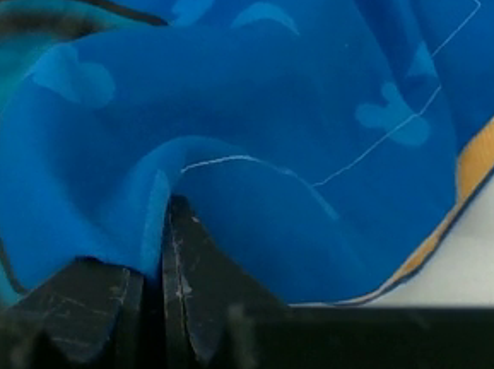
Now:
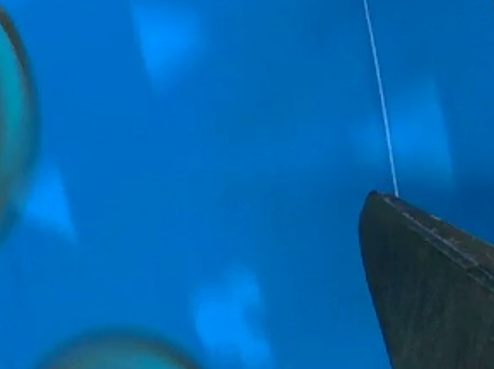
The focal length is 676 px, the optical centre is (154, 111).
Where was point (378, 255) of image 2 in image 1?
on the gripper
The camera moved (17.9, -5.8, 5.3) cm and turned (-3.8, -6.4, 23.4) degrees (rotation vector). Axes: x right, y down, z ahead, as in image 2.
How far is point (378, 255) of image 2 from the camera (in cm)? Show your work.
In image 1: it moves with the camera, so can't triangulate
Depth by eye ≈ 13.6 cm
